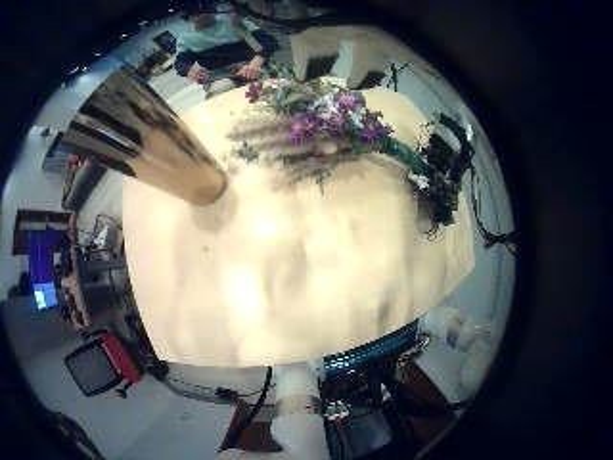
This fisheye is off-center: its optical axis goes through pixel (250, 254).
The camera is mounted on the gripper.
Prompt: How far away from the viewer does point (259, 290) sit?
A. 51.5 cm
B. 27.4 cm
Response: B

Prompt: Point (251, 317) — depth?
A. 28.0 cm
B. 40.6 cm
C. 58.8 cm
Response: A

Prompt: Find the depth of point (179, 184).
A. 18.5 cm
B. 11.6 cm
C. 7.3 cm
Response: A

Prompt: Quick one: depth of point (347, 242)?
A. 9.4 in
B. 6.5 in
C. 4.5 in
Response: A

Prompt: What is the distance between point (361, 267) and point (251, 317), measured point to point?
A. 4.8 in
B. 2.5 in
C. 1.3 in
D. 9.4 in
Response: D

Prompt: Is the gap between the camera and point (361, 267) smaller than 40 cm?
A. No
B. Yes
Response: B

